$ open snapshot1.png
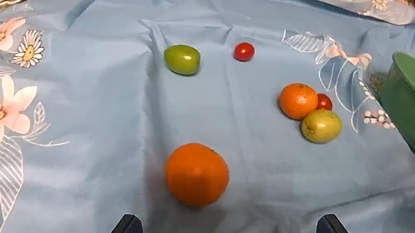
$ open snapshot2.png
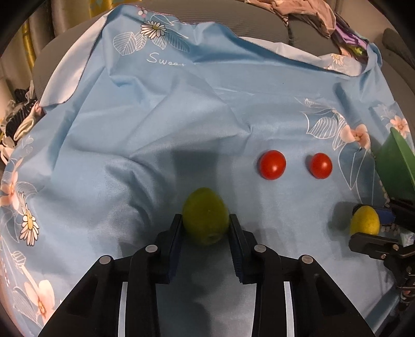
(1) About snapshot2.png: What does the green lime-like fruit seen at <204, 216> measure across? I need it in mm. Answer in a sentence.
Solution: The physical width of the green lime-like fruit seen at <204, 216> comes out to 32mm.
